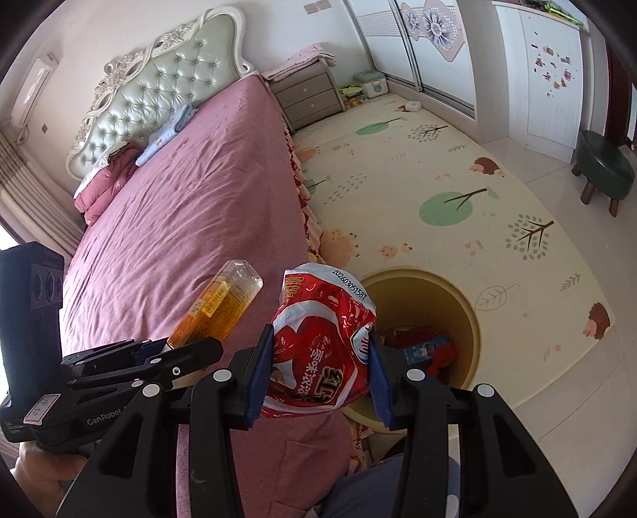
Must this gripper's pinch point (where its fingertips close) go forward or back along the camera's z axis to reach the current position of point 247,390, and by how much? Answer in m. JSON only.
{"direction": "back", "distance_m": 0.056}

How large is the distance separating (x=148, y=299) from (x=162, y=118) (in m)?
1.937

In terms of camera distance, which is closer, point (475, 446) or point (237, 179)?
point (475, 446)

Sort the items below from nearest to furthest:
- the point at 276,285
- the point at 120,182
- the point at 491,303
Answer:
1. the point at 276,285
2. the point at 491,303
3. the point at 120,182

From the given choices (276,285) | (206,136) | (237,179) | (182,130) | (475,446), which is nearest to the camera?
(475,446)

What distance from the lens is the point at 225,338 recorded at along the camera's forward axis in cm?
16.3

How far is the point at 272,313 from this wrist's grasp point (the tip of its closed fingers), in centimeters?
15.7

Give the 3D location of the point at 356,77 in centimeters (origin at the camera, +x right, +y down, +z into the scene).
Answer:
(31.4, -150.4, 148.9)

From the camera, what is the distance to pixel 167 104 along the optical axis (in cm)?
131.2

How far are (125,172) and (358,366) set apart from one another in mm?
2026

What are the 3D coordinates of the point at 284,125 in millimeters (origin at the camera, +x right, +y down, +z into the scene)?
(-182, -792, 1191)

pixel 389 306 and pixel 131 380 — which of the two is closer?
pixel 131 380

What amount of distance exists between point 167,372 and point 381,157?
116.5 centimetres

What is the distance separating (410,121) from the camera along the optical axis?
1.141m

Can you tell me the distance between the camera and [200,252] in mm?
283

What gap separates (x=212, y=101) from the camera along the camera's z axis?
1.254 m

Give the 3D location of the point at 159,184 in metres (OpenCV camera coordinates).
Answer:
(-0.448, -0.239, 0.565)

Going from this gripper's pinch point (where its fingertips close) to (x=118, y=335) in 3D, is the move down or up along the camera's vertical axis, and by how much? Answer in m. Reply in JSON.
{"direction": "down", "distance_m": 0.062}

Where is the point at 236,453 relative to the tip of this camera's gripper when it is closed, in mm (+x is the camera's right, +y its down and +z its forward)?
(-67, 116, 22)

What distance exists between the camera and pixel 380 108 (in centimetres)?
134.8

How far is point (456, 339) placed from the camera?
0.438 m

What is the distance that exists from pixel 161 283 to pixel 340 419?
307mm

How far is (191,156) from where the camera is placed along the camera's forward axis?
55.0 cm

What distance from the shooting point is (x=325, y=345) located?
0.106m

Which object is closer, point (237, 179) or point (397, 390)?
point (397, 390)

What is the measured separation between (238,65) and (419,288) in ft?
6.153

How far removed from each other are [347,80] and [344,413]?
84.56 inches
